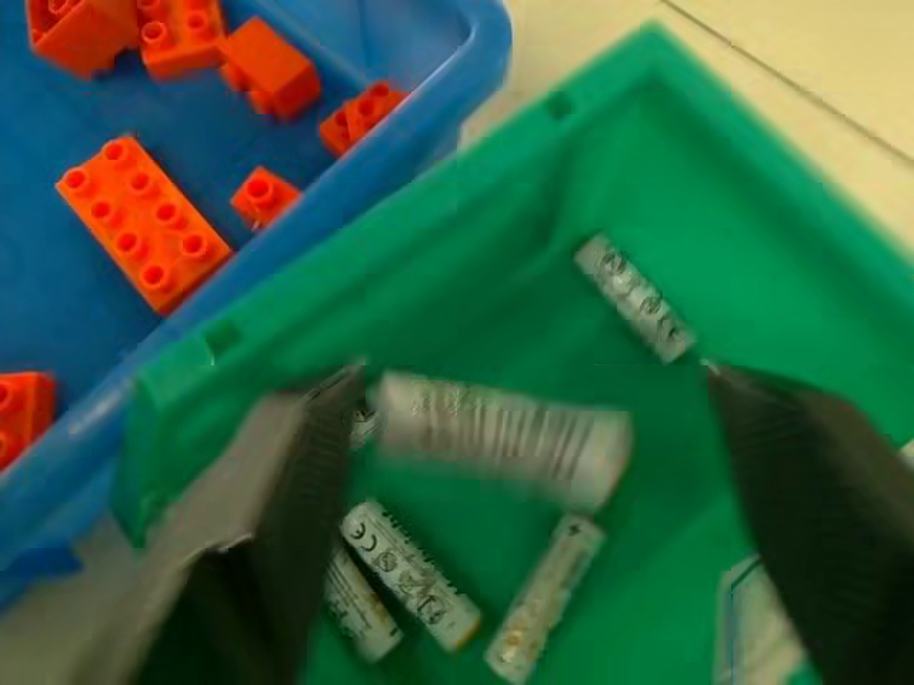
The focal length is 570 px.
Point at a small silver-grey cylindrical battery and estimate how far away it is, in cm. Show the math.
Position in the image: (623, 286)
Endpoints: (587, 244), (683, 351)
Size in the image = √((683 − 587)² + (351 − 244)²) = 144 px
True size ≈ 5.0 cm
Depth = focal length × true size ÷ size in the image = 570 × 5.0 ÷ 144 = 19.8 cm
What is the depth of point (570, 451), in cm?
14.4
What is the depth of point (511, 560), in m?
0.179
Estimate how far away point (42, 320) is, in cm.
20.2
